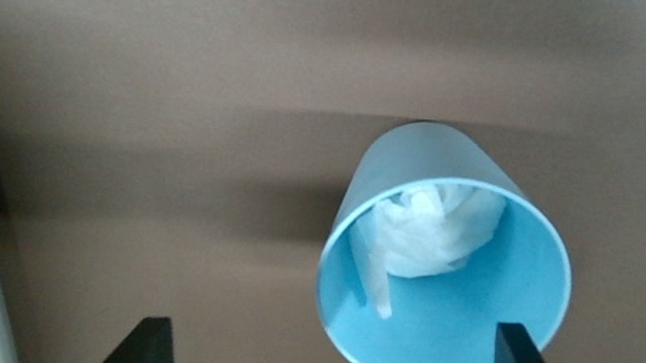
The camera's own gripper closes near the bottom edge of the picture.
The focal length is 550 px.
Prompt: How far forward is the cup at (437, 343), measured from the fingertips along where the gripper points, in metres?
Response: approx. 0.027m

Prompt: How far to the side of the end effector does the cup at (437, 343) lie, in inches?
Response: right by 1.3in

